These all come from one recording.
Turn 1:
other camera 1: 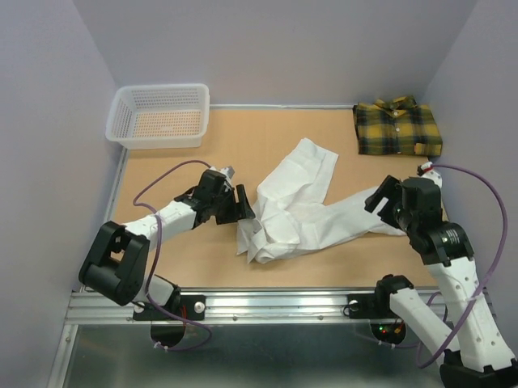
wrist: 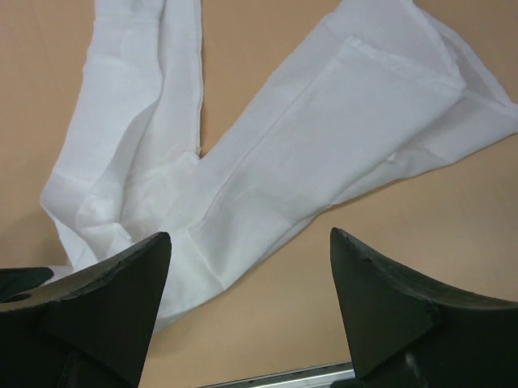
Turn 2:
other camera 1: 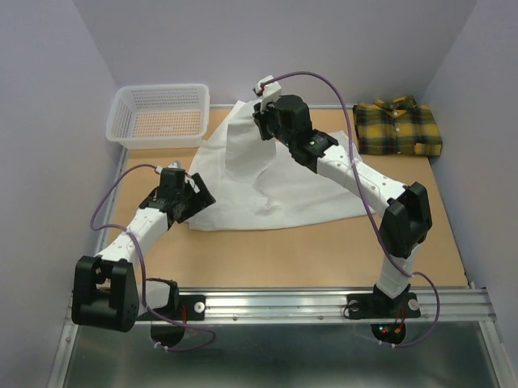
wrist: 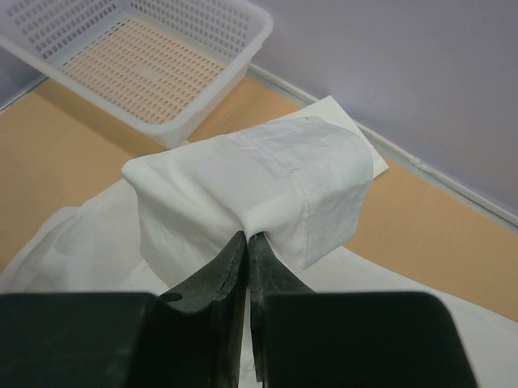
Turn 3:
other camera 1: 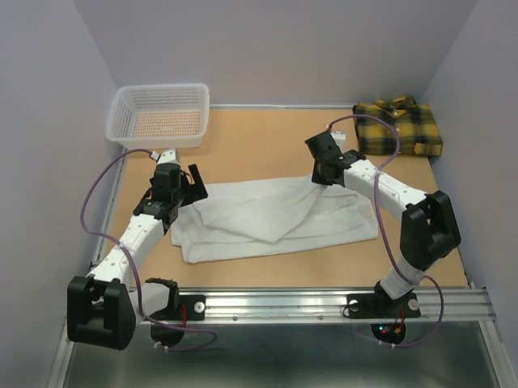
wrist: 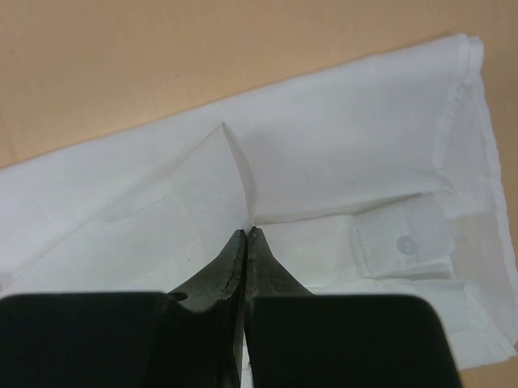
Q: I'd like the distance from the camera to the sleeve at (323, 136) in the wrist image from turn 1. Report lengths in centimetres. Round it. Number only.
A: 33
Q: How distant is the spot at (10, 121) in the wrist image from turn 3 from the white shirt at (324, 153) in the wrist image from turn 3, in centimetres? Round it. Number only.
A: 23
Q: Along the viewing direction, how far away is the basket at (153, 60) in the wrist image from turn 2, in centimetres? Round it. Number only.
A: 54
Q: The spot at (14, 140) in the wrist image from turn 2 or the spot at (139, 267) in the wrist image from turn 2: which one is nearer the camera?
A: spot at (139, 267) in the wrist image from turn 2
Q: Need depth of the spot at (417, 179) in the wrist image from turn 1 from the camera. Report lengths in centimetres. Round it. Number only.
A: 30
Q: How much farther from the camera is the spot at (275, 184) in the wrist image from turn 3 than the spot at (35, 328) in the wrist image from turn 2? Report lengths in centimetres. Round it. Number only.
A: 20
